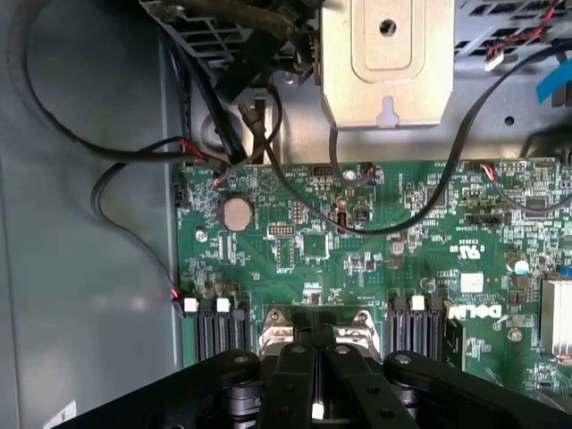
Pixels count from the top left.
### what is distance of pixel x=291, y=64 to the camera
(Unit: mm)
206 mm

### Distance, pixel x=130, y=259 to the motherboard near x=357, y=242? (Unit: mm)
130 mm

### How far back is the motherboard near x=357, y=242 relative to pixel x=386, y=50, as seen by the camera? (Unit: mm)
90 mm

